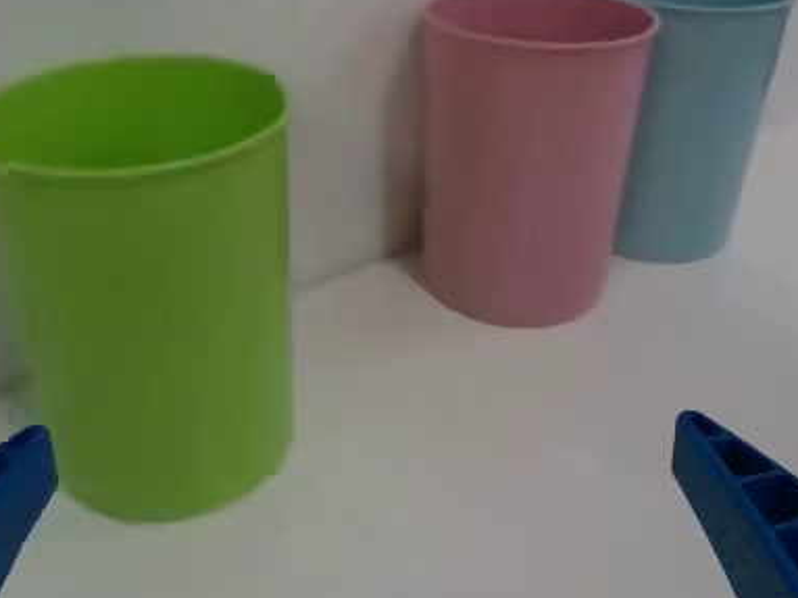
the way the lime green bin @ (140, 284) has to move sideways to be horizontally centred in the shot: right.
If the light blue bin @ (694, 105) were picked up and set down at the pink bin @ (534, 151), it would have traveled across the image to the left.
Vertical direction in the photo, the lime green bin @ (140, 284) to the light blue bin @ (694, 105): up.
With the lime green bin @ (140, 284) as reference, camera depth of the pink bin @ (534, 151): farther.
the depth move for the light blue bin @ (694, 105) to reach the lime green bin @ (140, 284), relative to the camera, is closer
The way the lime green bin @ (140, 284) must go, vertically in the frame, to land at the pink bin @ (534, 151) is up.
